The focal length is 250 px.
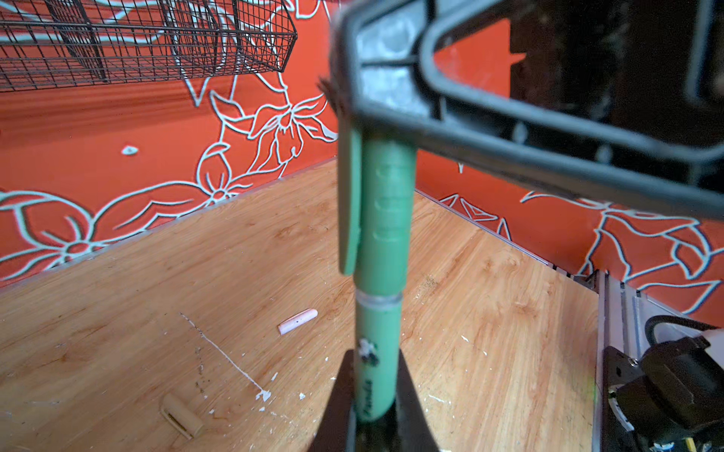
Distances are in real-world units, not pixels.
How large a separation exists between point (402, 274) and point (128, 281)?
0.514 meters

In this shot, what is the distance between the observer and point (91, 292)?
1.219 ft

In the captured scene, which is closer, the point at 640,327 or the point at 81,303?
the point at 81,303

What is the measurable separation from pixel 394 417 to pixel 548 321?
0.514 metres

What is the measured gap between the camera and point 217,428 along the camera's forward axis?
0.284m

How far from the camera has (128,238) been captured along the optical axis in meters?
0.463

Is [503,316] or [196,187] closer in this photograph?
[503,316]

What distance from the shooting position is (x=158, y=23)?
37.2 cm

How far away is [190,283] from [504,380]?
501mm

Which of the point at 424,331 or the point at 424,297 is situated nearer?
the point at 424,331

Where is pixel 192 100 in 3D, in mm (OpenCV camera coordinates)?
(-317, -197, 456)

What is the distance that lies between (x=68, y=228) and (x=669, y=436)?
34.77 inches

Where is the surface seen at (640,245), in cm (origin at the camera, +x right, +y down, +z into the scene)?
(56.4, 5.5, 52.5)

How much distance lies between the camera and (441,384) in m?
0.352

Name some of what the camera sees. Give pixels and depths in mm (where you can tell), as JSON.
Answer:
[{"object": "tan cap", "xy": [182, 414], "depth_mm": 283}, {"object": "pink cap", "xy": [298, 320], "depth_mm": 378}, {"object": "dark green pen cap", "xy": [385, 219]}]

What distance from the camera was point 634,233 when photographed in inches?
20.64

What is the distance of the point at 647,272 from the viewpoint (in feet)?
1.757

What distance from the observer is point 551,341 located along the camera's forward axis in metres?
0.427
